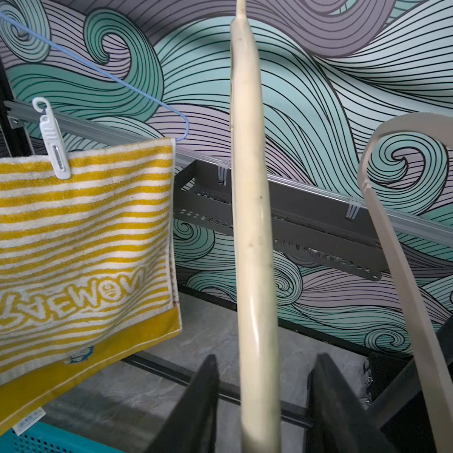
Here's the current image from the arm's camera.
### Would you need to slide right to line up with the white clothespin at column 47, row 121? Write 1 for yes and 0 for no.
0

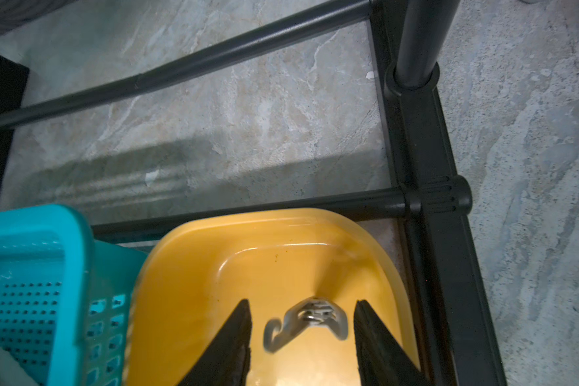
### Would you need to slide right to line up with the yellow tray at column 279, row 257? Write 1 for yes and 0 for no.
0

